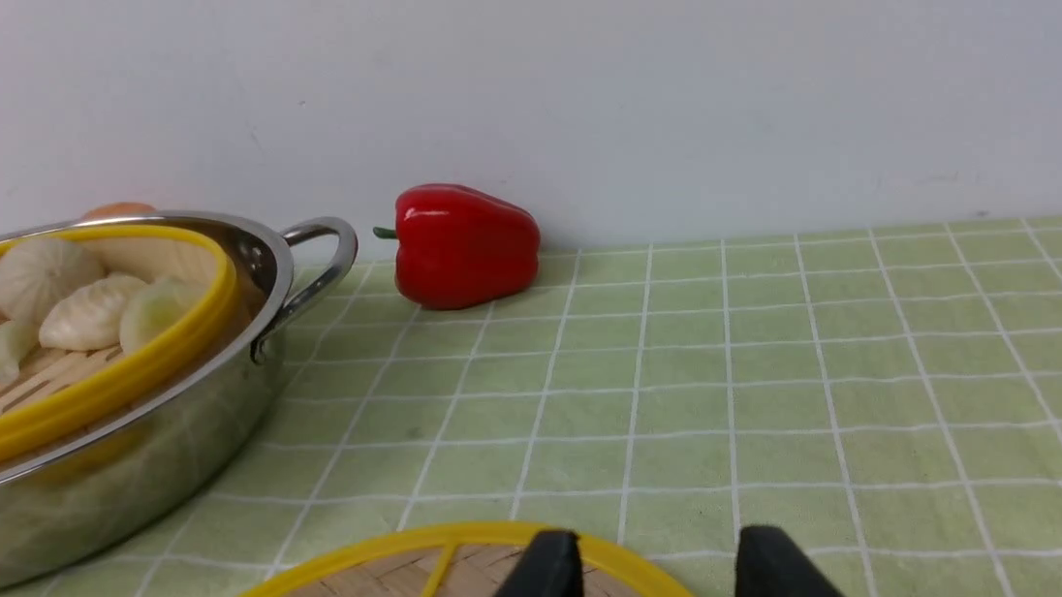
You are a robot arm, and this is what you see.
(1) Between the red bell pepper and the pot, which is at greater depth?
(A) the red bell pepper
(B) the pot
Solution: (A) the red bell pepper
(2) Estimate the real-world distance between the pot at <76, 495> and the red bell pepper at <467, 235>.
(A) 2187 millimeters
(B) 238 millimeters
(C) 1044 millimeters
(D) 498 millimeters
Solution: (B) 238 millimeters
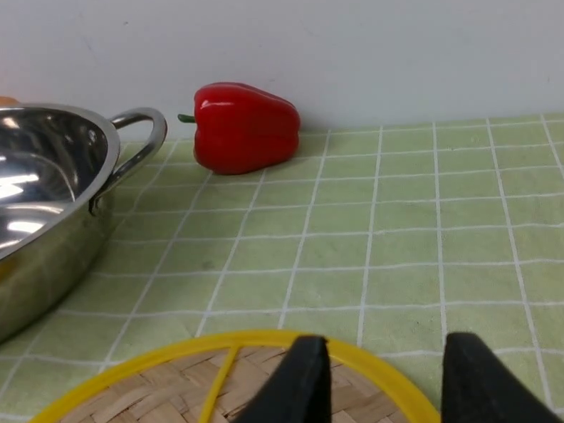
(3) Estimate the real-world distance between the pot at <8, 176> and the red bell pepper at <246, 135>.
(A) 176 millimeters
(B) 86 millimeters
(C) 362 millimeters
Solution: (A) 176 millimeters
